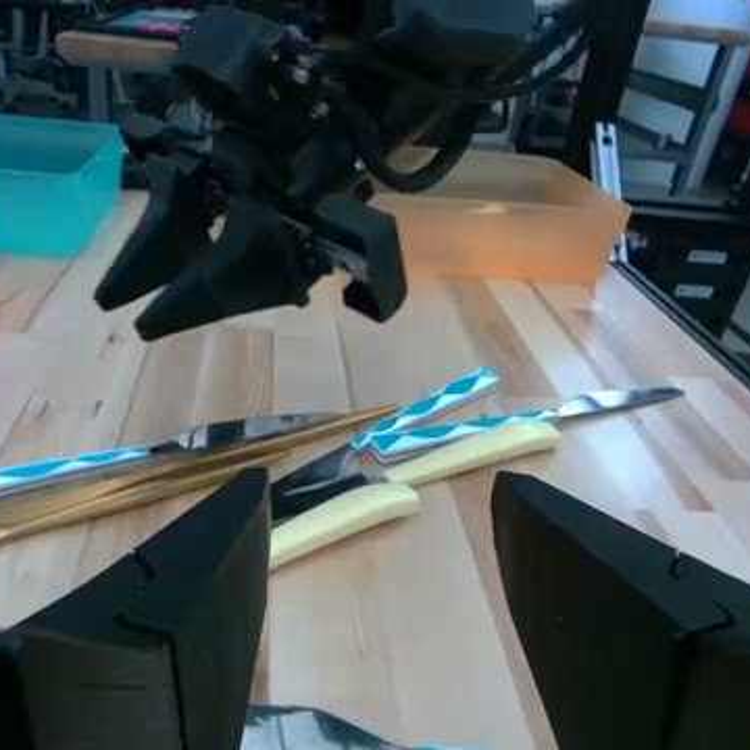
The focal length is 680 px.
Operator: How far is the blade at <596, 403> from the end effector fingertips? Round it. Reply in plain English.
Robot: The distance from the fingertips to the blade at <596, 403> is 0.33 m.
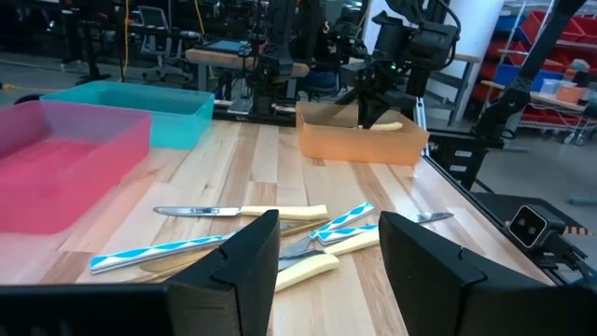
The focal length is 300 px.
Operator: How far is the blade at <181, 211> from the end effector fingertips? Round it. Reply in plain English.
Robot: The distance from the fingertips to the blade at <181, 211> is 0.30 m.
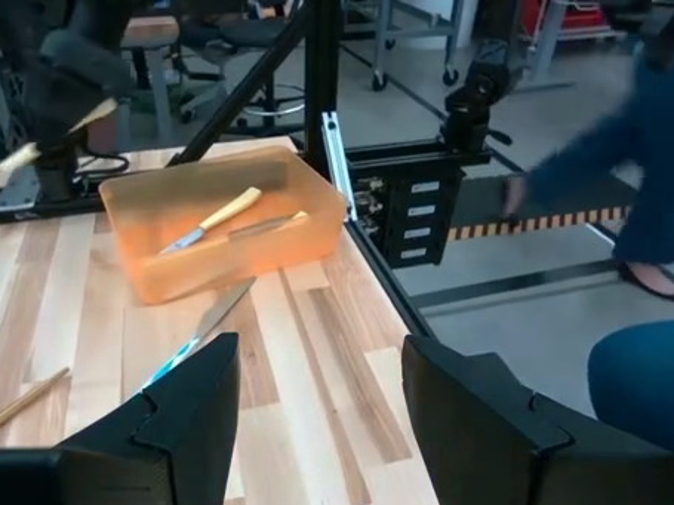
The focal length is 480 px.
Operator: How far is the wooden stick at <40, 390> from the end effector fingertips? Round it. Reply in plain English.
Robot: The distance from the fingertips to the wooden stick at <40, 390> is 0.39 m.
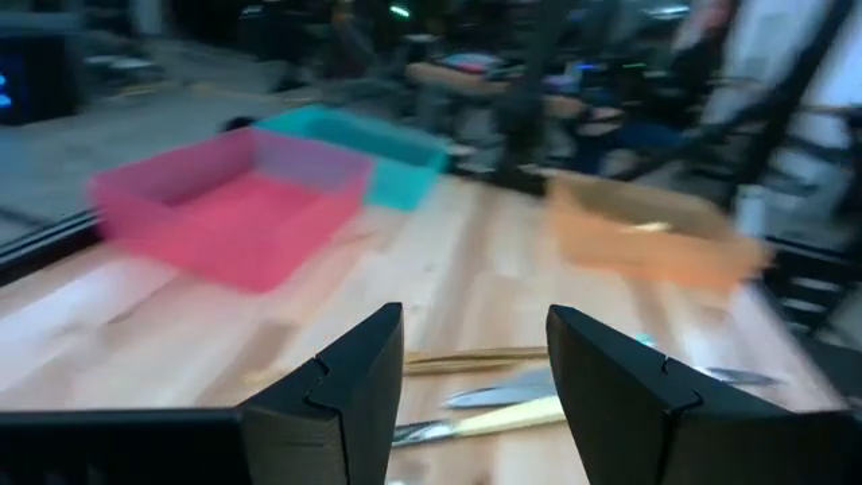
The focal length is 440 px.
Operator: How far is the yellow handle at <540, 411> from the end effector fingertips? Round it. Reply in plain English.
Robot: The distance from the fingertips to the yellow handle at <540, 411> is 0.24 m.
